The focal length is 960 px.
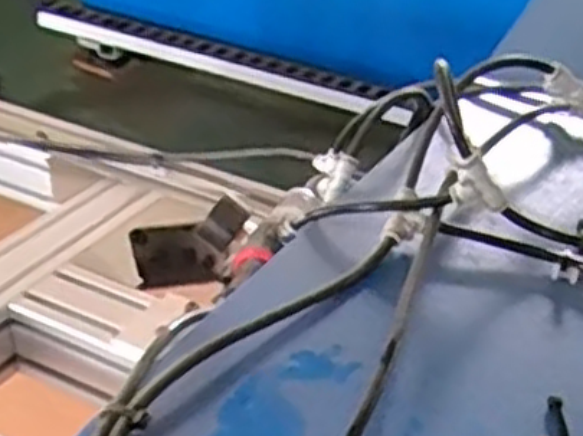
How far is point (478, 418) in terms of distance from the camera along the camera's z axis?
19.13 inches

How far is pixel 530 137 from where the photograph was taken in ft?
2.585

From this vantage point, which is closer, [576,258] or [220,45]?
[576,258]

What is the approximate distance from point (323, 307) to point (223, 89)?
2361mm

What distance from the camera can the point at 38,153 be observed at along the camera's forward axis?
3.348 feet

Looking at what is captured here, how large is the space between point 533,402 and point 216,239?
251mm

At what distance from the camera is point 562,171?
2.396ft

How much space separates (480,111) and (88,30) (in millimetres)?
2262

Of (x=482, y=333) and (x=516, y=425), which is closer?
(x=516, y=425)

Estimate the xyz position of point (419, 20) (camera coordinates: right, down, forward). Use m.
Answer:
(0.334, -0.512, 2.501)

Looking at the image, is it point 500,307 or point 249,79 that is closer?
point 500,307

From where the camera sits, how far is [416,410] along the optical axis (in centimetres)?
48.7

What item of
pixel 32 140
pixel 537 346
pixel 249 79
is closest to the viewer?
pixel 537 346

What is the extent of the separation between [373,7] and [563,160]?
6.064ft

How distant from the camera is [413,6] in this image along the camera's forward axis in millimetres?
2492

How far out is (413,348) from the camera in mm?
535

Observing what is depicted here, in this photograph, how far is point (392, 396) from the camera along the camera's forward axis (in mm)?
494

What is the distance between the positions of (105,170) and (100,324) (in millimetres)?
248

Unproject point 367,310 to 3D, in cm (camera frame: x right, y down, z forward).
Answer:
(4.5, 5.4, 55.8)

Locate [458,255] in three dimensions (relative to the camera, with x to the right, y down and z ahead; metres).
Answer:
(0.108, 0.024, 0.615)

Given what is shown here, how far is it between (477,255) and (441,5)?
77.26 inches

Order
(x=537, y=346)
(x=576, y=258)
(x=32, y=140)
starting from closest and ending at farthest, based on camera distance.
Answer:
1. (x=537, y=346)
2. (x=576, y=258)
3. (x=32, y=140)

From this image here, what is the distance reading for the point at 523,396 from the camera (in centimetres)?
49.7
